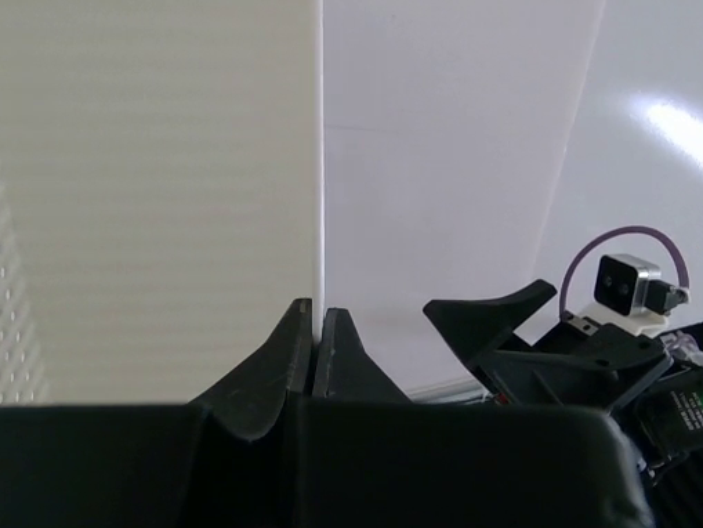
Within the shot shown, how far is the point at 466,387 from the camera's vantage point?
967mm

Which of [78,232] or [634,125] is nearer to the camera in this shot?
[78,232]

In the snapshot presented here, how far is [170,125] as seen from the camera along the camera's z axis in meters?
0.188

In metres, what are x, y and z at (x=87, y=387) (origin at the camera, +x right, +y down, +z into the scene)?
(-0.109, 0.051, 0.222)

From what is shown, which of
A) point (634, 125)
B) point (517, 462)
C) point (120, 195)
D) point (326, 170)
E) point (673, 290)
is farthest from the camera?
point (634, 125)

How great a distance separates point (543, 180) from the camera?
71.6cm

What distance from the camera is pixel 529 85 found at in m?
0.623

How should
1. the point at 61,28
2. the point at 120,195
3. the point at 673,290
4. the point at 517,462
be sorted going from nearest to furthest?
1. the point at 517,462
2. the point at 61,28
3. the point at 120,195
4. the point at 673,290

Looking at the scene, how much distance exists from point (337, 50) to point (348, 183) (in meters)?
0.158

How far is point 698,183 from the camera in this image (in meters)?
0.797

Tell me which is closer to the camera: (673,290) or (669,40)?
(673,290)

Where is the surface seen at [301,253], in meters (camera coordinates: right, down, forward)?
(-0.019, -0.004, 0.207)

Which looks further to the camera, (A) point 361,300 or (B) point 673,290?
(A) point 361,300

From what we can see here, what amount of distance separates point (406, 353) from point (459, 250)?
210 millimetres

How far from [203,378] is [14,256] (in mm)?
86

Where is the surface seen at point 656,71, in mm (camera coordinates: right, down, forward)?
(373, -235, 658)

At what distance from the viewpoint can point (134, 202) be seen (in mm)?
196

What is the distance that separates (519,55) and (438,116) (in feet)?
0.358

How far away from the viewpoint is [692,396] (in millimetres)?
410

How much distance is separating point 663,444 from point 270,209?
37.8 cm

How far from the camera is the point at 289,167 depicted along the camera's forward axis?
197 mm

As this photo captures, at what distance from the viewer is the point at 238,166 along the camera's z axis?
0.196m

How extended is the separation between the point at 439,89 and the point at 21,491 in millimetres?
614
